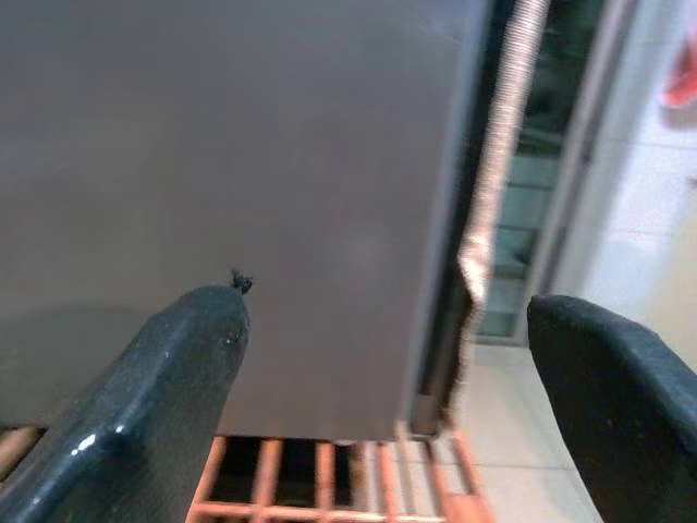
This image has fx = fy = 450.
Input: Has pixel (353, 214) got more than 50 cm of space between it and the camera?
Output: no
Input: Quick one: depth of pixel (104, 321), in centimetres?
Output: 27.3 cm
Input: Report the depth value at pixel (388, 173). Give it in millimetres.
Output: 249 mm
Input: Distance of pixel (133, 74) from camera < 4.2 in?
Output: no
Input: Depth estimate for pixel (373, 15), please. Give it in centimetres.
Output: 21.5 cm
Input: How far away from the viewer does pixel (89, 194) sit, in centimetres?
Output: 24.0 cm
